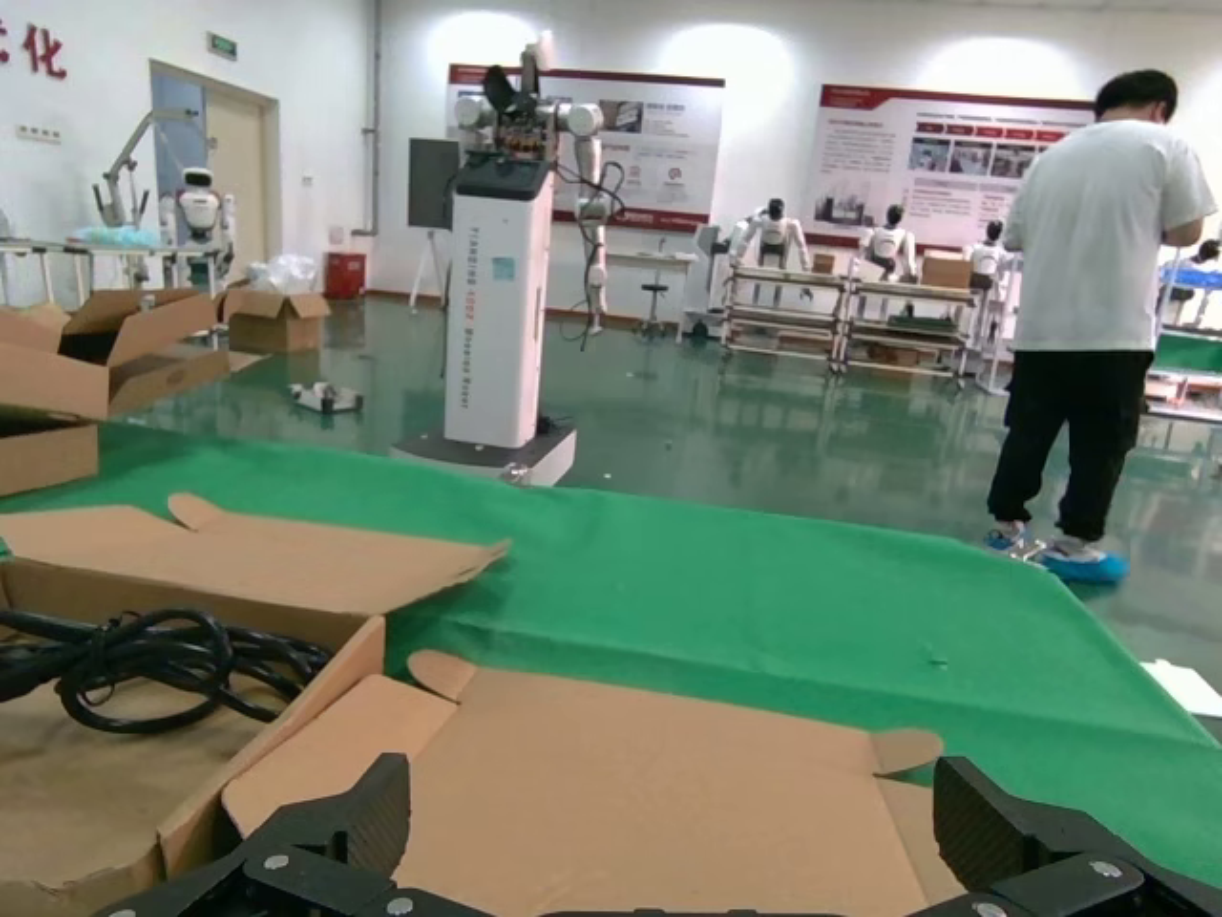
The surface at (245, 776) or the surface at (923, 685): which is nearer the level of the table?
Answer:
the surface at (923, 685)
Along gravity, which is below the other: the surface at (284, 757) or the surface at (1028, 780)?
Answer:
the surface at (1028, 780)
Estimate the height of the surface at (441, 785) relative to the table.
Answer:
2.4 centimeters
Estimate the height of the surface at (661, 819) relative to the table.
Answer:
1.5 centimeters
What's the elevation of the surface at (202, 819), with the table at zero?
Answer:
5.3 centimeters
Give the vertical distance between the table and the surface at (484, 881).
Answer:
3.4 centimeters
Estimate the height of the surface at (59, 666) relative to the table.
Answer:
4.6 centimeters
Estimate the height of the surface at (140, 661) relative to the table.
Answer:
4.9 centimeters
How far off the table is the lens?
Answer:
27.3 centimeters
